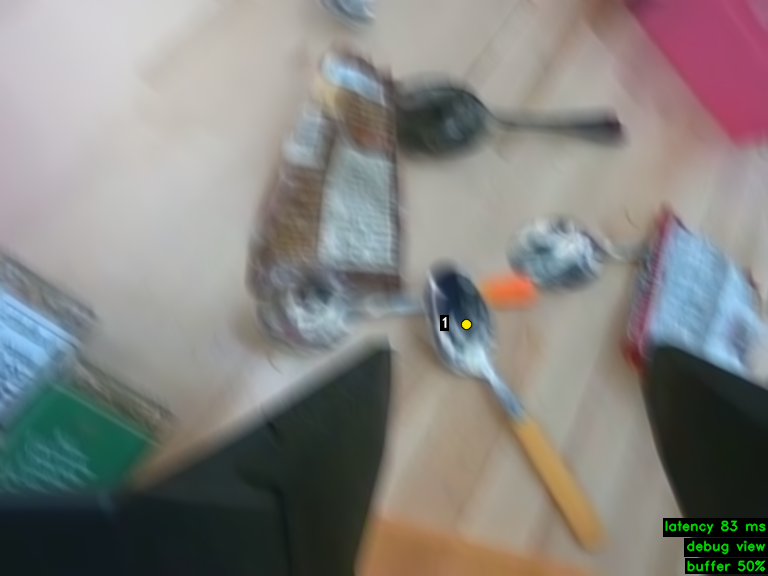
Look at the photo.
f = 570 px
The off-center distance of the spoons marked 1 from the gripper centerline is 1.3 centimeters left.
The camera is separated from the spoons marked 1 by 30.4 centimeters.
